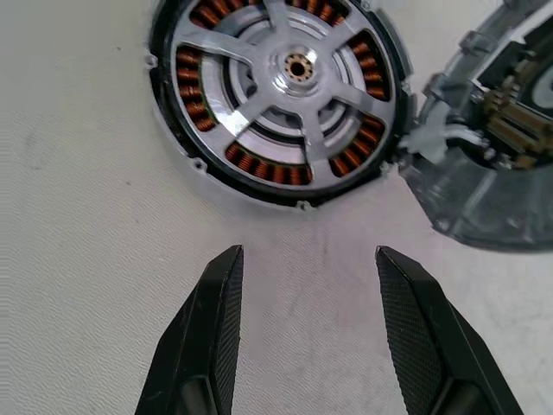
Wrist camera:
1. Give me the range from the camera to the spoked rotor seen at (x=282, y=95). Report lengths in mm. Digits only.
119
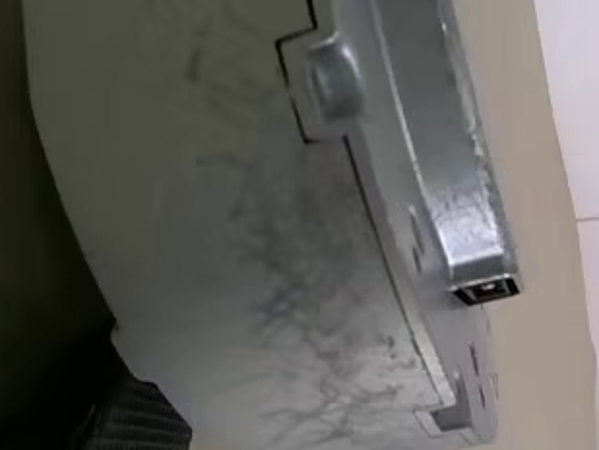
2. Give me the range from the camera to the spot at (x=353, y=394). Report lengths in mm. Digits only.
79
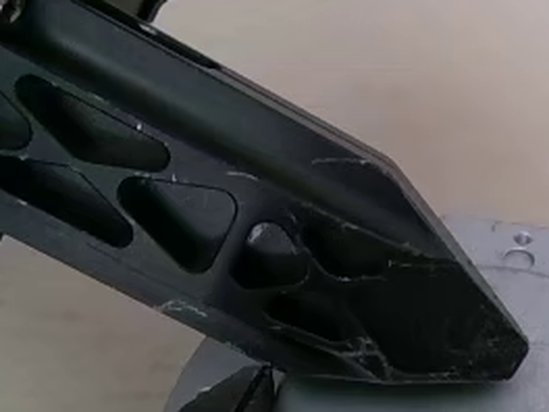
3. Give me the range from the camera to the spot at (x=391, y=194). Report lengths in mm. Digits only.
93
